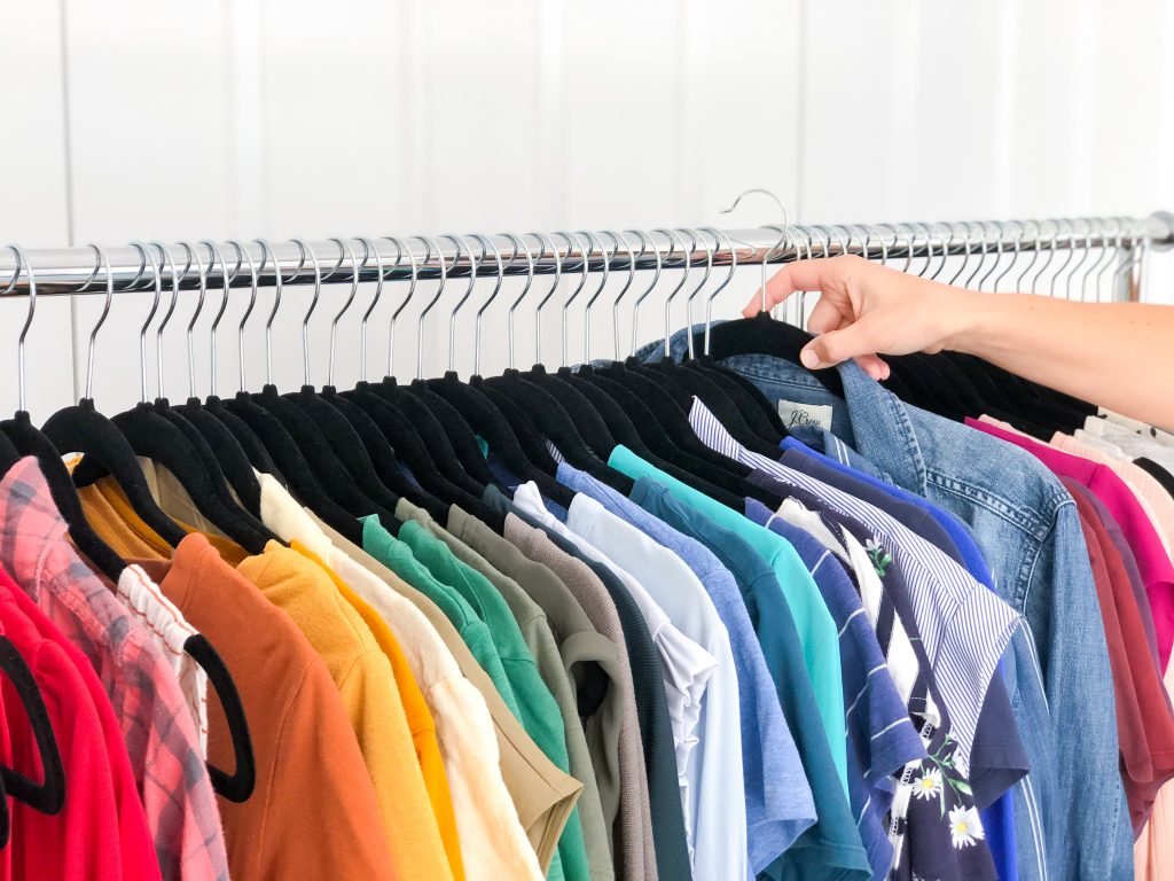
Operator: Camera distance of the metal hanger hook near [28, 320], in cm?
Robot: 152
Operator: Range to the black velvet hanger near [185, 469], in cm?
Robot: 153
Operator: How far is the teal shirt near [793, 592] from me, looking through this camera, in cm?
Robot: 160
